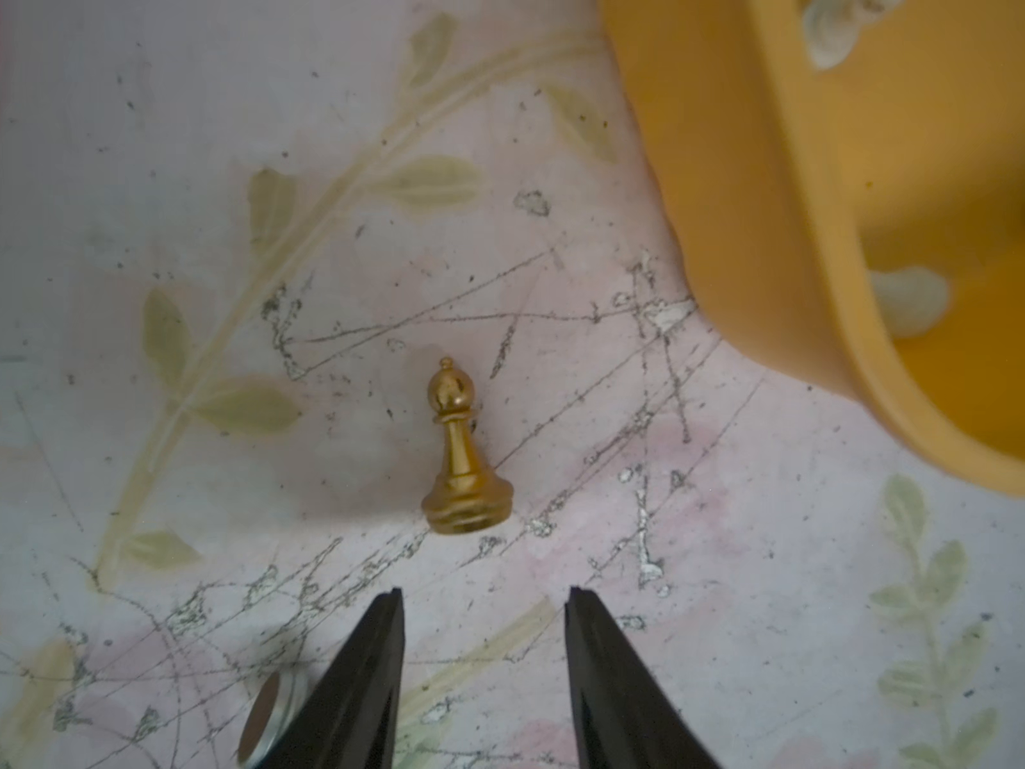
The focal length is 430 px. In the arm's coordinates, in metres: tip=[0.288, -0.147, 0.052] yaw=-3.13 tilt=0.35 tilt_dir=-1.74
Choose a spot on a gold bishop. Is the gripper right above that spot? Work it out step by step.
Gold bishop: pixel (463, 459)
Where the gripper would land: (478, 531)
Gap right in the picture ≈ -0.005 m
Gap up in the picture ≈ 0.026 m
Picture right, in the arm's axes = (cos(yaw), sin(yaw)) = (cos(-3.13), sin(-3.13)) = (-1.000, -0.012)
Picture up, in the arm's axes = (-sin(yaw), cos(yaw)) = (0.012, -1.000)
Move = gap right · picture right + gap up · picture up = -0.005 · (-1.000, -0.012) + 0.026 · (0.012, -1.000) = (0.005, -0.026) m
Goal = tip + move = (0.288, -0.147) + (0.005, -0.026) = (0.293, -0.173) m
Length of the move = √(0.005² + (-0.026)²) = 0.026 m
Lined up (within 0.02 m)? 0.026 ≥ 0.02, so no
